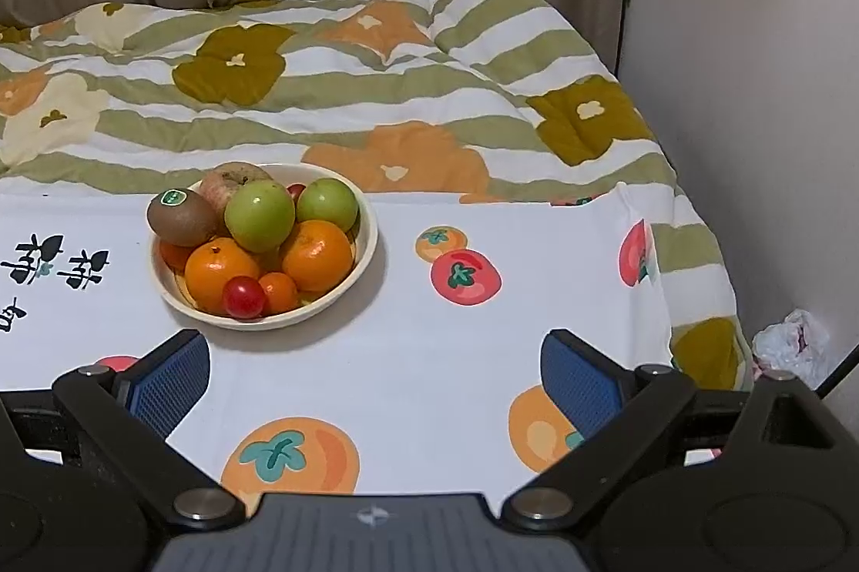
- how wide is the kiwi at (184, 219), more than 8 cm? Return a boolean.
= false
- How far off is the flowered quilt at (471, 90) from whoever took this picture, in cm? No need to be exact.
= 98
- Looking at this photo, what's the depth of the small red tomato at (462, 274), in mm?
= 487
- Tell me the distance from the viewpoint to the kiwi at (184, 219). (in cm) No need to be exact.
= 44
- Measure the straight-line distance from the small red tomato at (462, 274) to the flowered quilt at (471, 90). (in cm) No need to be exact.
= 57
